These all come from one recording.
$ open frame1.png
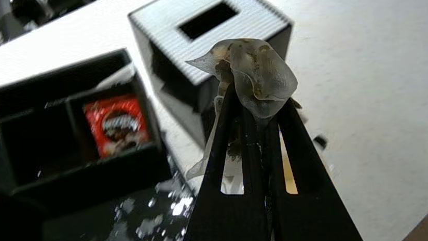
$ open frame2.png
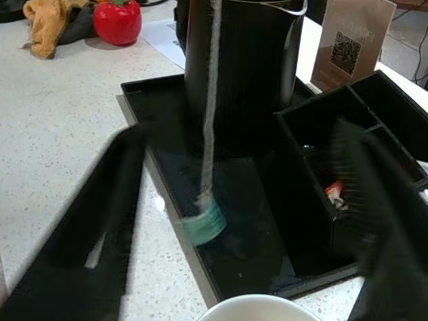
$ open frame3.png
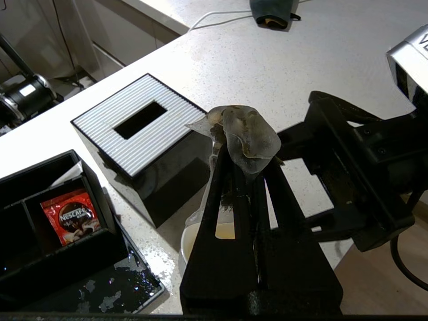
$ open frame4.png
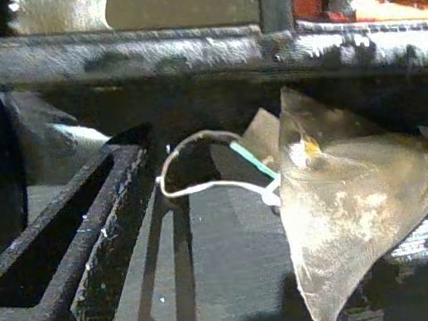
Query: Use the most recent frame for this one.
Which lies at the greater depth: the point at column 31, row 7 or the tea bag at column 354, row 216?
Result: point at column 31, row 7
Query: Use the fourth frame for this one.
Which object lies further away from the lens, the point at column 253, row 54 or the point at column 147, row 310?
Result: point at column 147, row 310
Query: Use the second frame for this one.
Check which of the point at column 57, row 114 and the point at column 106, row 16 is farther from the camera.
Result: point at column 106, row 16
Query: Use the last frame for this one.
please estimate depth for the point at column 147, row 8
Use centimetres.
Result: 14.3
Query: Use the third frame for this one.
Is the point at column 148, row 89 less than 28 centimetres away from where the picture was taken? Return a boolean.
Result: False
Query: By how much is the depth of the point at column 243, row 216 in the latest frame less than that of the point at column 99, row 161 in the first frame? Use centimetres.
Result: 23.5
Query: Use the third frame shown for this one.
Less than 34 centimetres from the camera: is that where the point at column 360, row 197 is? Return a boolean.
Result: True
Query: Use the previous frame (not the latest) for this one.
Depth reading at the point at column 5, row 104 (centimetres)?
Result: 112.0
